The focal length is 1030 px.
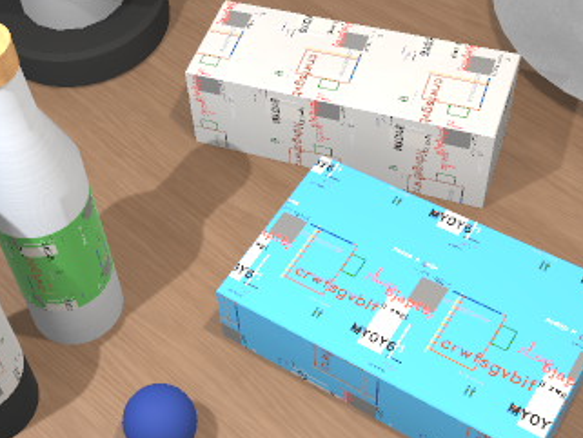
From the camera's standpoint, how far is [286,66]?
0.68m

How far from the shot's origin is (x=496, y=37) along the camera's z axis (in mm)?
783

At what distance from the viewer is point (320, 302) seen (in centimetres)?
58.9

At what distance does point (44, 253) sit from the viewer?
0.56 metres

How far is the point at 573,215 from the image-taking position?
2.242ft

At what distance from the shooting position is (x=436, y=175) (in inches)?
26.65

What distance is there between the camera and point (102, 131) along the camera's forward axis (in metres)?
0.74

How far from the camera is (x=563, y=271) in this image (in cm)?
59.7

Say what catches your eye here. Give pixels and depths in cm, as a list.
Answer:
- box (353, 99): 65.5 cm
